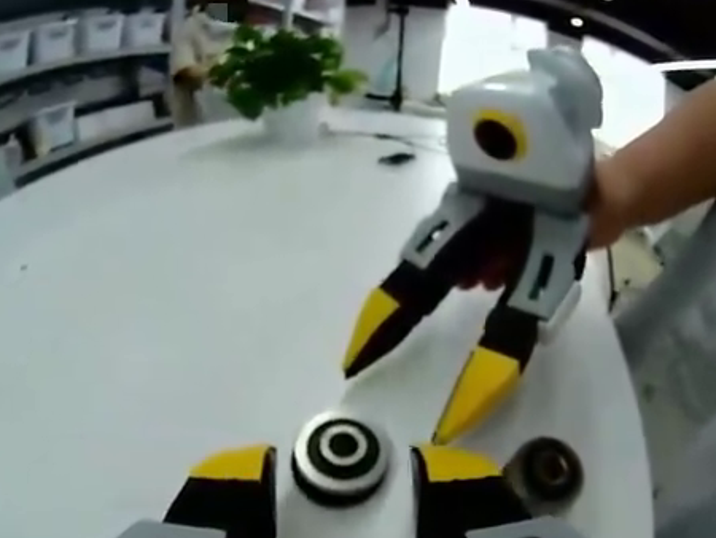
(1) Not the pixel distance, the real one: how far is the spot at pixel (142, 397) from the spot at pixel (214, 225)?
1: 45.0 cm 2: 23.0 cm 3: 11.8 cm
Solution: 2
(2) For this image, determine the depth of the spot at pixel (50, 284).
1: 11.3 cm 2: 22.7 cm 3: 45.6 cm
Solution: 2
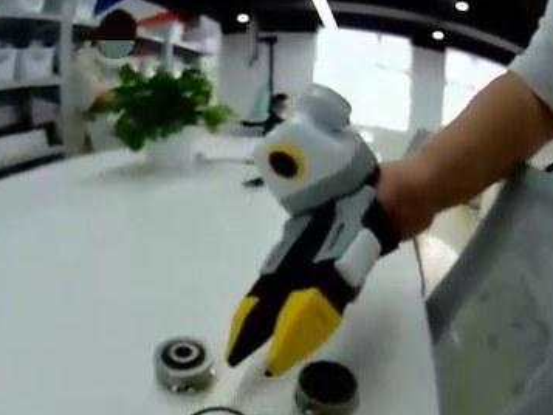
(3) Not the pixel distance, the real one: how far is the spot at pixel (36, 346) from the spot at pixel (169, 44)?
1: 373.6 cm 2: 196.7 cm 3: 709.6 cm 4: 1348.0 cm
Solution: 1
(4) For this image, determine the depth of the spot at pixel (47, 260).
1: 56.3 cm 2: 33.6 cm
Solution: 2
